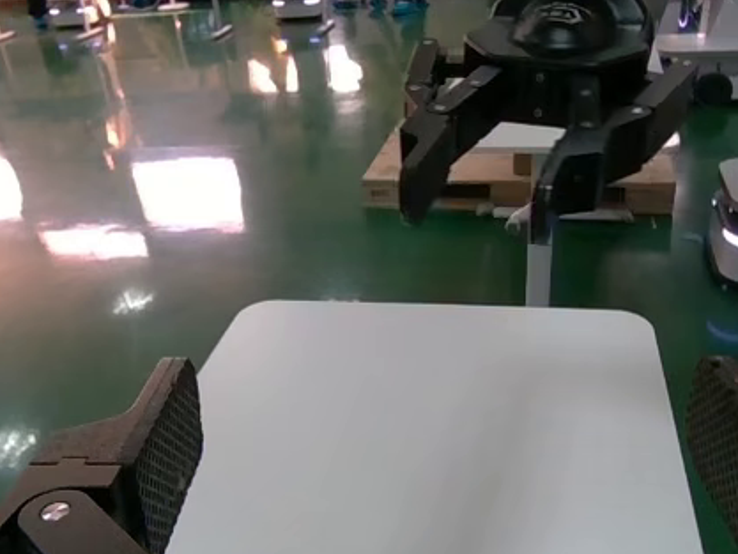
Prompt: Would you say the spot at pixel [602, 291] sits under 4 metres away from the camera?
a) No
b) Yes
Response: b) Yes

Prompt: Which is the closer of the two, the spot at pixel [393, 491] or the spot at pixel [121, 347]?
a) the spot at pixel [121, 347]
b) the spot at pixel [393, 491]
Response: b) the spot at pixel [393, 491]

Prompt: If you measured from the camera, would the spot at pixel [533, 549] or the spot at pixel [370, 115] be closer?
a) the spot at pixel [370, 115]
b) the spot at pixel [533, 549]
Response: b) the spot at pixel [533, 549]

